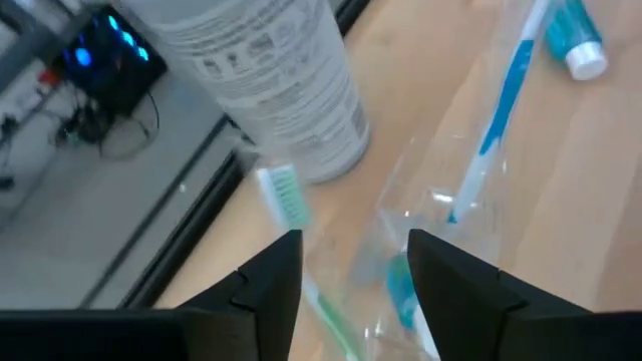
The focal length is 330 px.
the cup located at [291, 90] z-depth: 8 inches
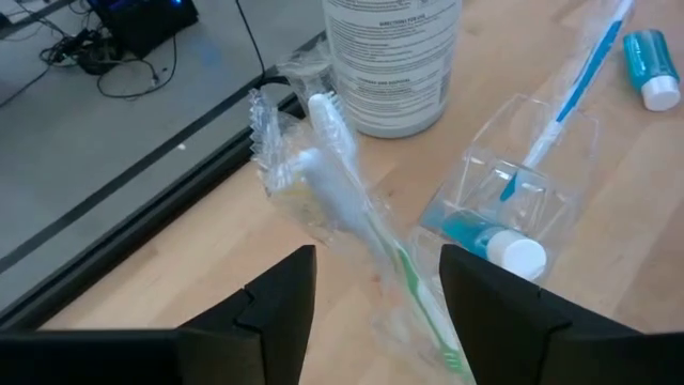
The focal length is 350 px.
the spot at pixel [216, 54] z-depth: 76 inches
